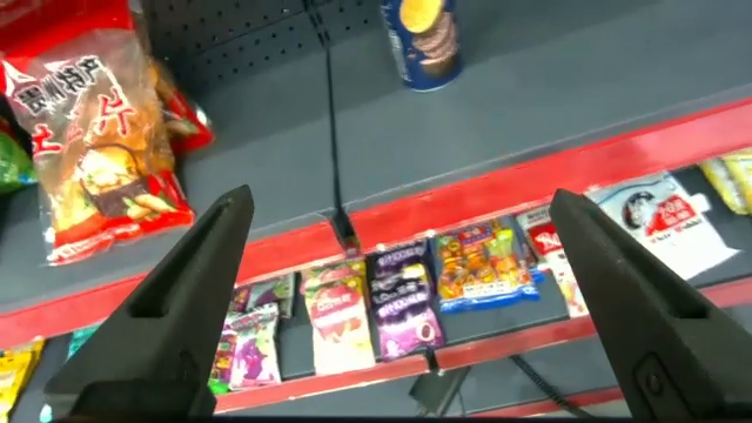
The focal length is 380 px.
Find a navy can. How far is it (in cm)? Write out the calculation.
Location: (418, 19)
Edge pixels: (392, 47), (457, 39)
Size in the image = sqrt((457 - 392)^2 + (47 - 39)^2) = 65 px
Physical size: about 6.0 cm
Distance from the camera = focal length * physical size / size in the image = 380 * 6.0 / 65 = 35.1 cm
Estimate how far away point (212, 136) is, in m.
0.47
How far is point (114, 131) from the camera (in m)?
0.38
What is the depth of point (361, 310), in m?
0.70
